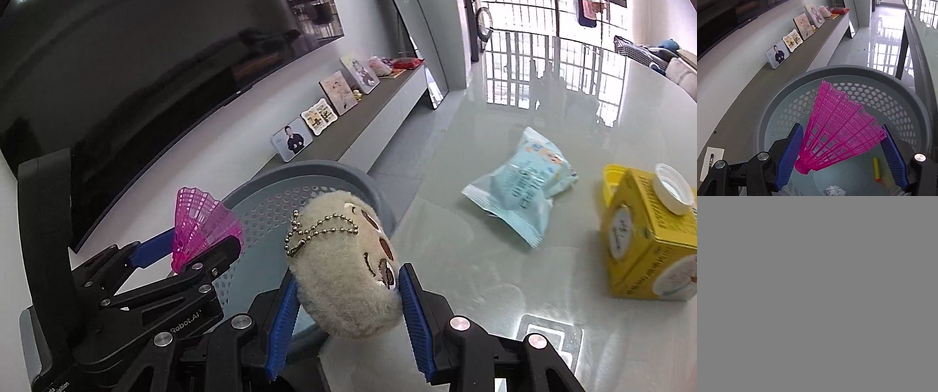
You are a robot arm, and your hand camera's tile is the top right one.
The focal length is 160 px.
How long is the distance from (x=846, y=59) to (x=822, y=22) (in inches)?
18.54

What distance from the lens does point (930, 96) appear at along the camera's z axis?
196mm

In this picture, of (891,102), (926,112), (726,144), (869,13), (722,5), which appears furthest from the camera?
(869,13)

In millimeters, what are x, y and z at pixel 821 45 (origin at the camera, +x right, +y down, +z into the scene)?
(26, -373, 1072)

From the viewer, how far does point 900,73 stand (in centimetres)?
112.4

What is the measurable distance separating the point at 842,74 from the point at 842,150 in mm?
222

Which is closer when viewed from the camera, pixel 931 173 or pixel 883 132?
pixel 931 173

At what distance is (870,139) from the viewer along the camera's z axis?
102mm

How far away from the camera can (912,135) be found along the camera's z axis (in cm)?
21.4

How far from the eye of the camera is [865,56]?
5.214 ft

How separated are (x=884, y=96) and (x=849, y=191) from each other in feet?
0.871

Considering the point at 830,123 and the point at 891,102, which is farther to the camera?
the point at 891,102

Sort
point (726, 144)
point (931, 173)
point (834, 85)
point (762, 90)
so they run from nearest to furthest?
point (931, 173) → point (834, 85) → point (726, 144) → point (762, 90)

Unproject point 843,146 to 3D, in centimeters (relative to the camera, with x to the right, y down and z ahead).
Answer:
(1.6, 3.3, 10.0)

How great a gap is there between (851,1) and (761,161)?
2.326m

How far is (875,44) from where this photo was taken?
1752mm

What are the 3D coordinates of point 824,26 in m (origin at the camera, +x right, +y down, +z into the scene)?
(0.047, -0.657, 1.322)

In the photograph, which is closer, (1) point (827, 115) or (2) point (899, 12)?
(1) point (827, 115)

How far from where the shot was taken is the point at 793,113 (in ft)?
1.024

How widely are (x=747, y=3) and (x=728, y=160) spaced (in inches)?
28.66

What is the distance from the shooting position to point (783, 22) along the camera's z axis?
104.3 centimetres

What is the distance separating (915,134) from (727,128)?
0.759m

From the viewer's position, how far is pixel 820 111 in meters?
0.108
